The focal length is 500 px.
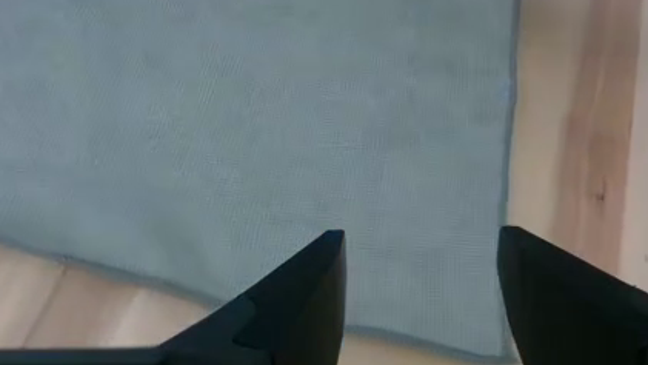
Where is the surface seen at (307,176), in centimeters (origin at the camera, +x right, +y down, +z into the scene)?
(-0.8, -0.3, 25.6)

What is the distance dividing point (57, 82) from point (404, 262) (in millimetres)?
199

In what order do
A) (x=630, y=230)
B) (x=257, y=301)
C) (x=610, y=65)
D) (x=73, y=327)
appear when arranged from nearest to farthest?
(x=257, y=301) → (x=73, y=327) → (x=630, y=230) → (x=610, y=65)

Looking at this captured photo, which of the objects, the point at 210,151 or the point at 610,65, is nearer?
the point at 210,151

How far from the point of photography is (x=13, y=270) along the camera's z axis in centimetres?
23.4

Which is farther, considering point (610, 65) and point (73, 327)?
point (610, 65)

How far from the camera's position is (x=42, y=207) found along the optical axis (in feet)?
0.802

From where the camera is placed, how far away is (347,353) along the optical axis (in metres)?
0.226

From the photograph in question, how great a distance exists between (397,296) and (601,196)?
0.127 meters

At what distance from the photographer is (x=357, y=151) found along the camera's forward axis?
26.1cm

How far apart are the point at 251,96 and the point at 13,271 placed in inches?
5.31

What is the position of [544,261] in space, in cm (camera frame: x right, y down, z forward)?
(3.8, 1.4, 8.3)

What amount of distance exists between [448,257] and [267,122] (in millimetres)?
116

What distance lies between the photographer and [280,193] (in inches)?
9.91

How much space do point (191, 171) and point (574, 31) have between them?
0.245m

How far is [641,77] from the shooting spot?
288mm

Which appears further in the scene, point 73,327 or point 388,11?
point 388,11

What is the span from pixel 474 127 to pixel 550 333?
0.670 feet

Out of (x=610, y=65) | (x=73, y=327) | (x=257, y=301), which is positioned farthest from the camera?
(x=610, y=65)

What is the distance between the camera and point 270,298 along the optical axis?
0.075 metres

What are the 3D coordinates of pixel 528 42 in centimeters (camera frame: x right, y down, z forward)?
(12.6, -8.6, 29.3)

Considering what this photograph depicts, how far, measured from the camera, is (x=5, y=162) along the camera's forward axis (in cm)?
25.1

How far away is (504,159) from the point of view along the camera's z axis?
0.864 feet
